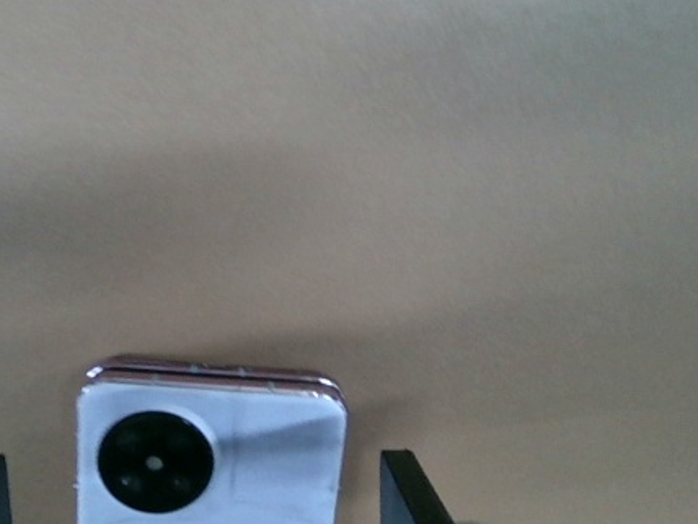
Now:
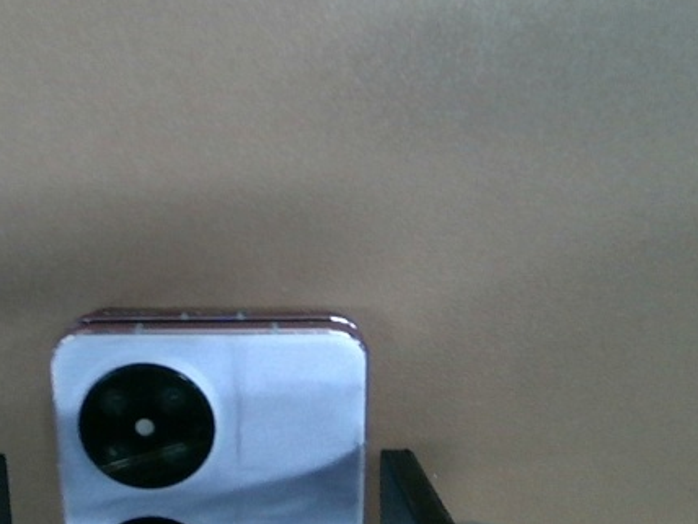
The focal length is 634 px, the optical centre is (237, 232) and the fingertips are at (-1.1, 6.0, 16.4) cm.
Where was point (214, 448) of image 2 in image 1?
[211, 483]
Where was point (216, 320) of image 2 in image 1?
[220, 375]
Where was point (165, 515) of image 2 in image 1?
out of view
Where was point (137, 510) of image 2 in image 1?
out of view
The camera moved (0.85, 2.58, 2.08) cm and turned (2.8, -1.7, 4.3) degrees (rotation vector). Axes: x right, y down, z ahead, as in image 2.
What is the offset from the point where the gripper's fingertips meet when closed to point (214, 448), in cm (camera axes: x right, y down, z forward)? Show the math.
Match in image 1: (211, 483)
Lens distortion: small
Without the rotation = (211, 483) rotated by (-2.8, 1.7, -4.3) degrees = (250, 520)
Parallax in y = 520 - 448 = 72 px
Pixels from centre = 520 - 232 = 288 px
Depth = (focal length * move down - pixels from centre * move ahead) / parallax = (634 * 2.58 - 288 * 2.08) / 72 = (1635.72 - 599.04) / 72 = 1036.68 / 72 = 14.4 cm
Right of the camera = (x - centre x) * depth / focal length = (214 - 237) * 14.4 / 634 = -0.5 cm
Down from the camera = (y - centre y) * depth / focal length = (448 - 232) * 14.4 / 634 = 4.9 cm
From the fingertips = (right, down, depth) - fingertips = (-0.5, 4.9, 14.4) - (-1.1, 6.0, 16.4) = (0.6, -1.1, -2.0) cm
Would the fingertips close on that exact spot? maybe
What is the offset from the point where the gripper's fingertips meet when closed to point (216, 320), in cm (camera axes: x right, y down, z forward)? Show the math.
Match in image 1: (220, 375)
Lens distortion: small
Without the rotation = (220, 375) rotated by (-2.8, 1.7, -4.3) degrees = (251, 408)
Parallax in y = 408 - 320 = 88 px
Pixels from centre = 408 - 232 = 176 px
Depth = (focal length * move down - pixels from centre * move ahead) / parallax = (634 * 2.58 - 176 * 2.08) / 88 = (1635.72 - 366.08) / 88 = 1269.64 / 88 = 14.4 cm
Right of the camera = (x - centre x) * depth / focal length = (216 - 237) * 14.4 / 634 = -0.5 cm
Down from the camera = (y - centre y) * depth / focal length = (320 - 232) * 14.4 / 634 = 2.0 cm
From the fingertips = (right, down, depth) - fingertips = (-0.5, 2.0, 14.4) - (-1.1, 6.0, 16.4) = (0.6, -4.0, -2.0) cm
Would the fingertips close on that exact spot? no
